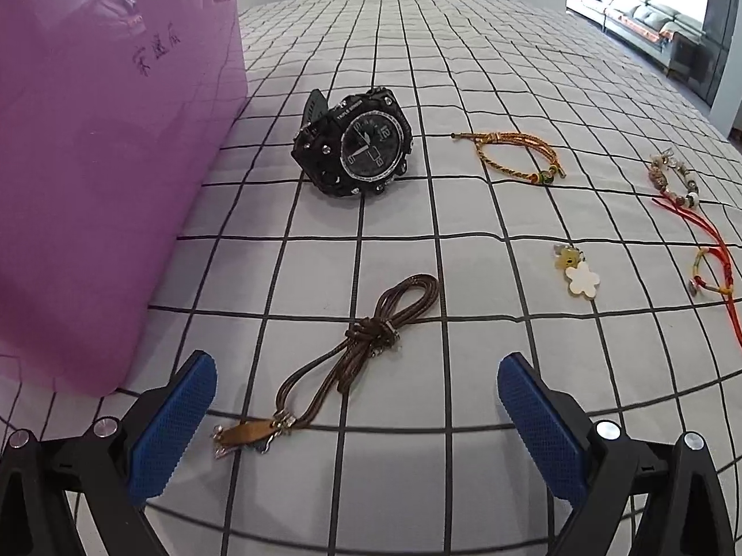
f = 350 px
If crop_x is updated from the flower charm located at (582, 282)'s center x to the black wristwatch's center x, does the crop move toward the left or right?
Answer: left
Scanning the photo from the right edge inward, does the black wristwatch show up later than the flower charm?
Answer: yes
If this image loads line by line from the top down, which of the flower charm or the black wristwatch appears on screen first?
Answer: the black wristwatch
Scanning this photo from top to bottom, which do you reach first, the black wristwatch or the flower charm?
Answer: the black wristwatch
